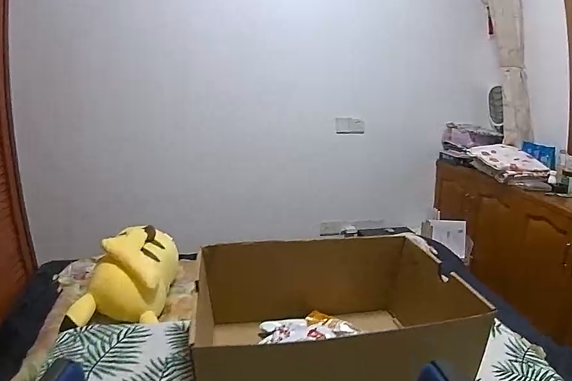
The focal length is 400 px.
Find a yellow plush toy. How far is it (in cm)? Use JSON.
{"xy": [129, 282], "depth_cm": 102.4}
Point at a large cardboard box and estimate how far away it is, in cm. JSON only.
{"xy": [386, 285], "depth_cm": 58.9}
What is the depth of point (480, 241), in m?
1.886
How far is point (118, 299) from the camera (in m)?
1.009
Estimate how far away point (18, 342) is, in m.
0.856
